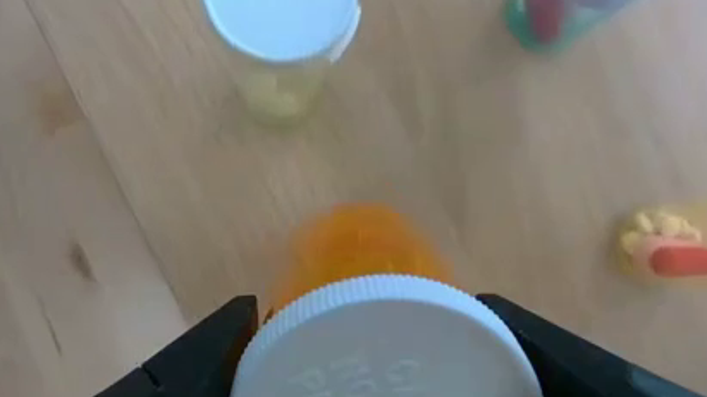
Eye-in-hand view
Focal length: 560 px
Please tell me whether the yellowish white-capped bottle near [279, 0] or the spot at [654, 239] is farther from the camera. spot at [654, 239]
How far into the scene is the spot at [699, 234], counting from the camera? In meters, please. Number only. 0.147
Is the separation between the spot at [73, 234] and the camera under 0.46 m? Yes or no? Yes
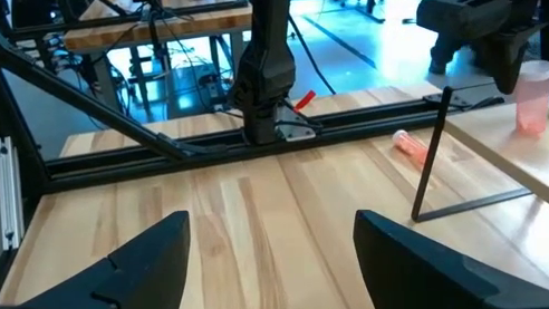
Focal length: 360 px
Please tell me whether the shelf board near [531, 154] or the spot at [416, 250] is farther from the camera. shelf board near [531, 154]
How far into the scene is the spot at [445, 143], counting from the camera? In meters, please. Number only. 0.606
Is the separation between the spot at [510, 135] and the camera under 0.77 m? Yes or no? Yes
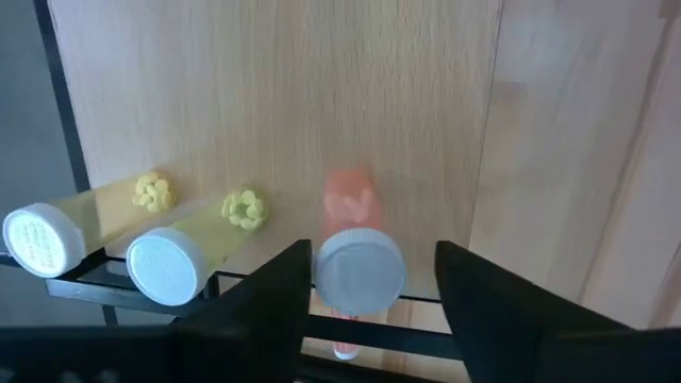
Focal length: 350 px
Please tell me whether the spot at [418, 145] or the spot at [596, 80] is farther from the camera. spot at [596, 80]
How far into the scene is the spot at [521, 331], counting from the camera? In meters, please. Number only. 0.062
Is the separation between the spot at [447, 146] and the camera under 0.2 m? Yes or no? Yes
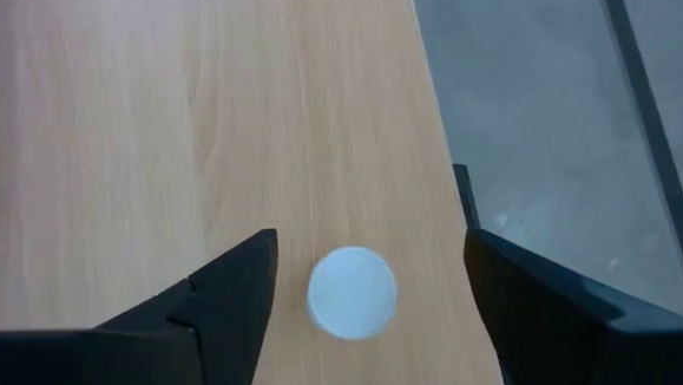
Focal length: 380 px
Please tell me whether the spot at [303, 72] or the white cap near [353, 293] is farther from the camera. spot at [303, 72]
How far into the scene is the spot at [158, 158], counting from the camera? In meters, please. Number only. 0.176
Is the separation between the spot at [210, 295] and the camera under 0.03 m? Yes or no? No
